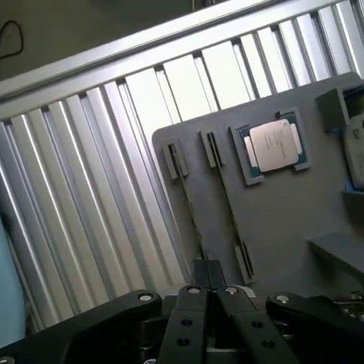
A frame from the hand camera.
Depth of the ram at pixel (228, 208) from the viewer? 29cm
Please give distance of the slatted table at pixel (89, 190) from the ram at pixel (228, 208). 14cm
The silver processor at pixel (272, 147) is how far from point (241, 53)? 10cm
The silver processor at pixel (272, 147) is how far from the camera? 27cm
